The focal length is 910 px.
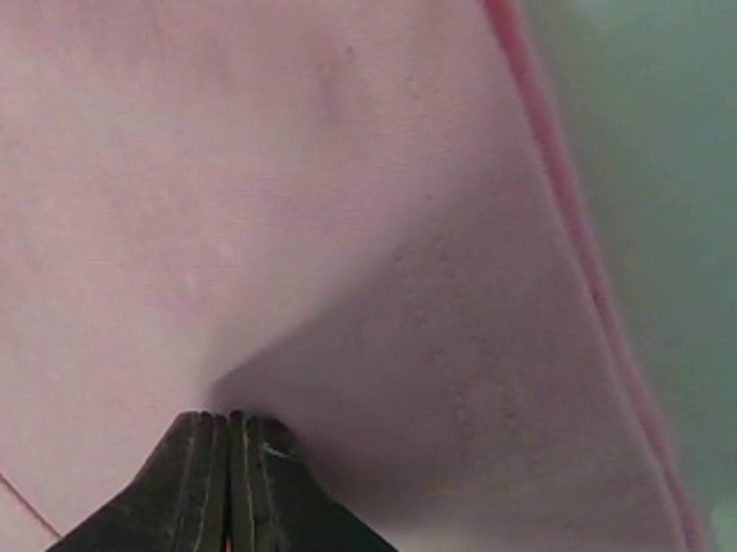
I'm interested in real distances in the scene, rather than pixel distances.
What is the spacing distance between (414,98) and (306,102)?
0.014 m

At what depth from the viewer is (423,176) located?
0.375ft

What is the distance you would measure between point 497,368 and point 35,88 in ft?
0.255

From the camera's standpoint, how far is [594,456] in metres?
0.124

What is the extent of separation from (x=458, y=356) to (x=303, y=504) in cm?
3.7

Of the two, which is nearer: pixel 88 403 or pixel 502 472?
pixel 502 472

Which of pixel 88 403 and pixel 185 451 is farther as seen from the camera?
pixel 88 403

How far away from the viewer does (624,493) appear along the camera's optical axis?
0.410 feet

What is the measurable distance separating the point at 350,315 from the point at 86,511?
84 millimetres

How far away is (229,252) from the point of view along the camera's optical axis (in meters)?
0.132

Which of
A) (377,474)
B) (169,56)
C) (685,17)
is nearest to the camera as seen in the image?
(685,17)

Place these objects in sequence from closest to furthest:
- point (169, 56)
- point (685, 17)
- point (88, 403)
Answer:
point (685, 17), point (169, 56), point (88, 403)

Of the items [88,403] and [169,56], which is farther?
[88,403]

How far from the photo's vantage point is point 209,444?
116 millimetres

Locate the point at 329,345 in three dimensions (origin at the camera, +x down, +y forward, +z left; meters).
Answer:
(0.010, 0.132, 0.006)

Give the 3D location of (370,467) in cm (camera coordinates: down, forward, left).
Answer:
(2.9, 14.1, 0.0)

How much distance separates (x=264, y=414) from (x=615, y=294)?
5.9 centimetres

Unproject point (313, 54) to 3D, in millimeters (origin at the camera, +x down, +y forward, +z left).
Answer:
(-27, 112, 7)

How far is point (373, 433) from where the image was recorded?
13.7 cm

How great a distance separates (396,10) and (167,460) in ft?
0.195

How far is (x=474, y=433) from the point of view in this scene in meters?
0.130

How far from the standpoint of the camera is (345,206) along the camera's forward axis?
0.395 ft

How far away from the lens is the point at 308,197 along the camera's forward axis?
12.2cm
